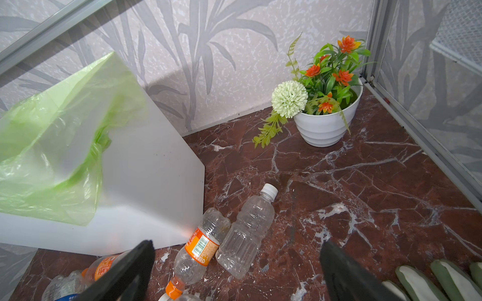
**Question:** In the camera view, which horizontal direction from the white flower pot at x=322, y=130 is the gripper in?
**Answer:** left

**Question:** To move the potted plant at x=318, y=98 onto the spot where the white flower pot at x=322, y=130 is, which way and how far in camera left/right, up/down and forward/back? Answer in cm.
**Answer:** 2.6 right / 4.6 down / 4.0 forward

